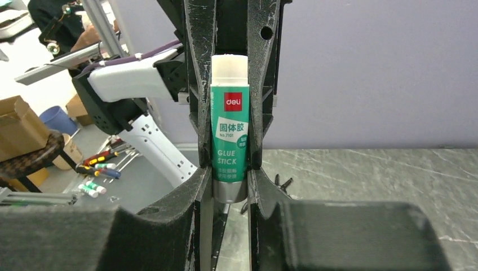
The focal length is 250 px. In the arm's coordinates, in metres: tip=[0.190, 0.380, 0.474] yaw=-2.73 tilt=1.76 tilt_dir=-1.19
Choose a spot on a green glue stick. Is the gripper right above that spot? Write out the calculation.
Green glue stick: pixel (229, 86)
Where the gripper would land: (233, 165)
Offset right in the image ≈ 0.008 m
Offset up in the image ≈ 0.000 m
Image right, in the arm's axes = (cos(yaw), sin(yaw)) = (cos(-2.73), sin(-2.73)) = (-0.916, -0.400)
Image up, in the arm's axes = (-sin(yaw), cos(yaw)) = (0.400, -0.916)
Move = offset right · image right + offset up · image up = 0.008 · (-0.916, -0.400) + 0.000 · (0.400, -0.916) = (-0.007, -0.003) m
Goal = tip + move = (0.190, 0.380) + (-0.007, -0.003) = (0.183, 0.377) m
Length of the move = √((-0.007)² + (-0.003)²) = 0.008 m
Lined up (within 0.02 m)? 0.008 < 0.02, so yes
